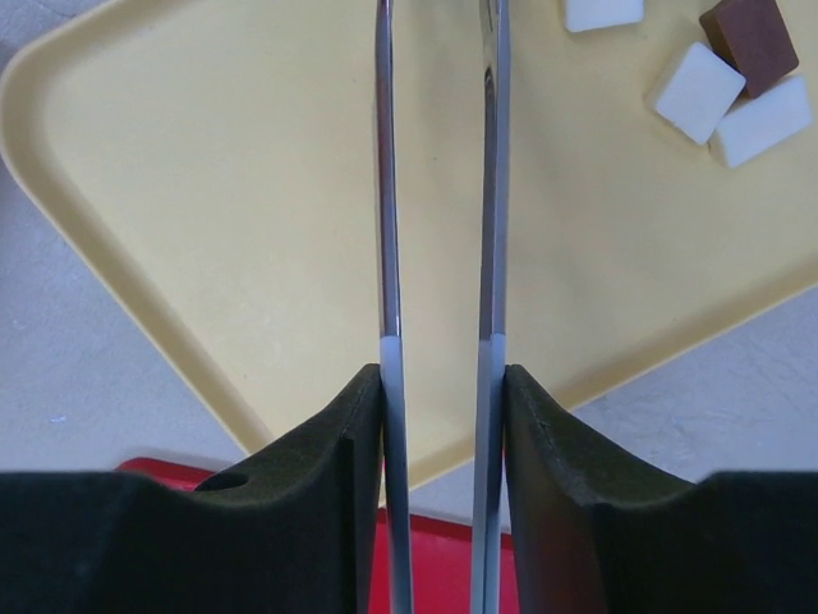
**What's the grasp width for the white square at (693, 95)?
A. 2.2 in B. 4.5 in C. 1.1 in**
C

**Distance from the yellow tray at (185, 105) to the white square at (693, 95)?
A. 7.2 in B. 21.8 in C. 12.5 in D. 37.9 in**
A

